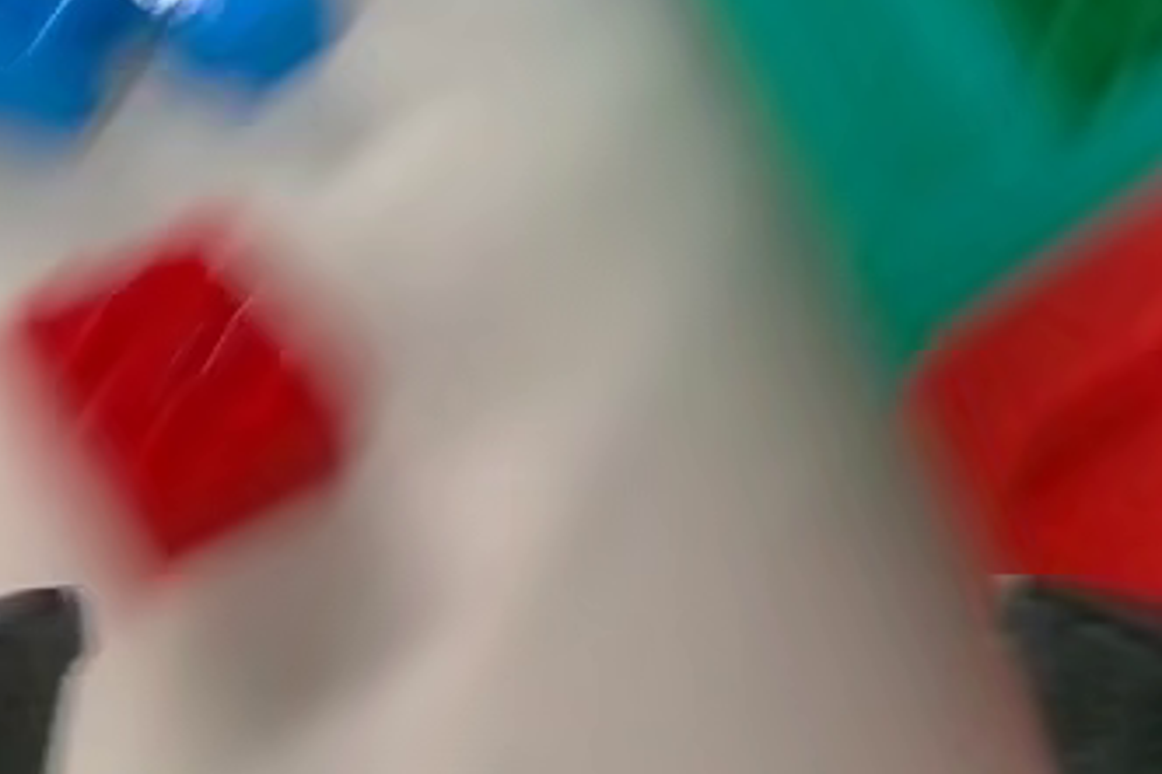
Input: Let's figure out how wide the red block at (166, 362) is. Report lengths in centimeters. Use a full sentence.
Output: From the image, the width of the red block at (166, 362) is estimated at 3 cm.
Input: If I'm looking through this camera, how far away is the red block at (166, 362)? Report lengths in centimeters. Use a full sentence.
Output: From the lens, the red block at (166, 362) is about 15 cm away.
